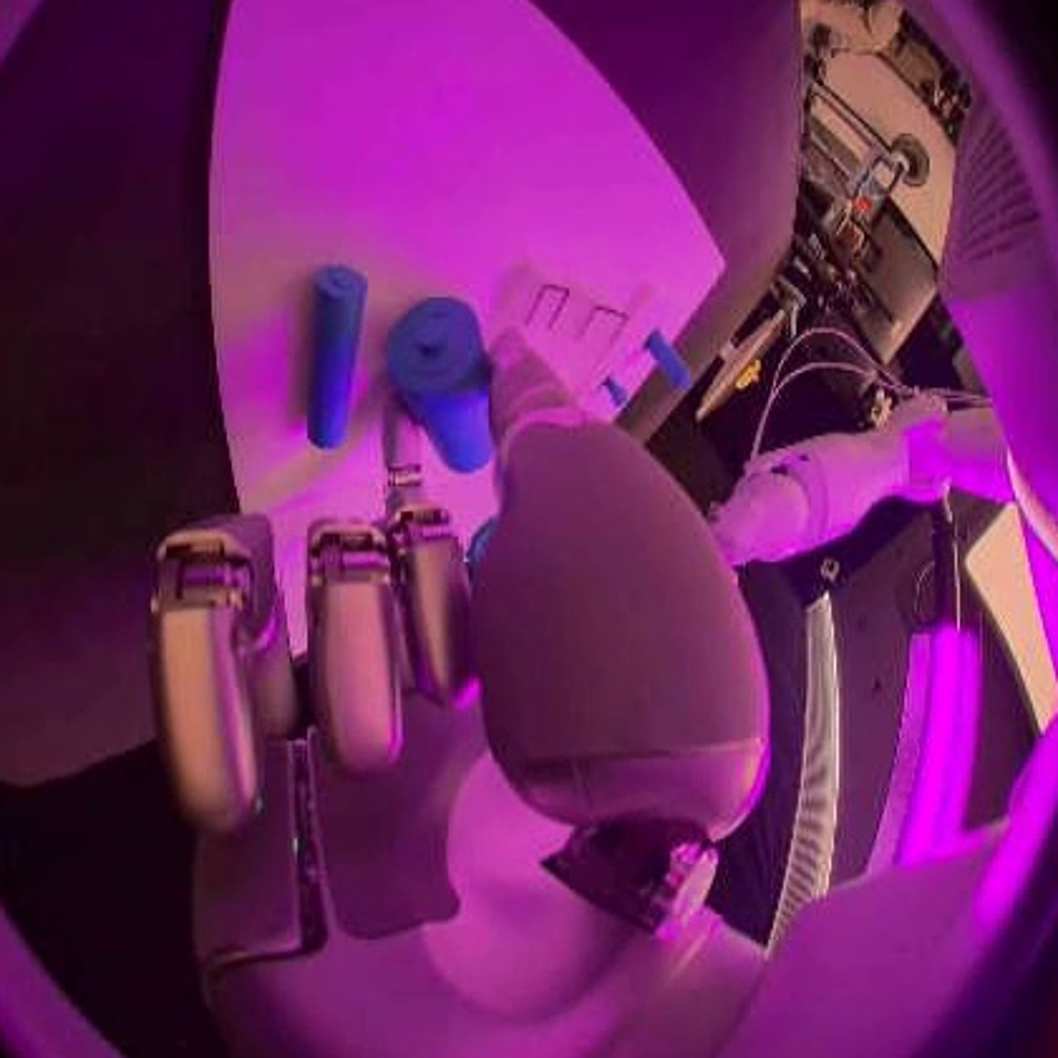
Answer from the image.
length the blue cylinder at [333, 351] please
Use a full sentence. Measured along its longest side, the blue cylinder at [333, 351] is about 5 centimeters.
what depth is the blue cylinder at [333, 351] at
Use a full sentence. From where the picture was taken, the blue cylinder at [333, 351] is about 9 centimeters away.
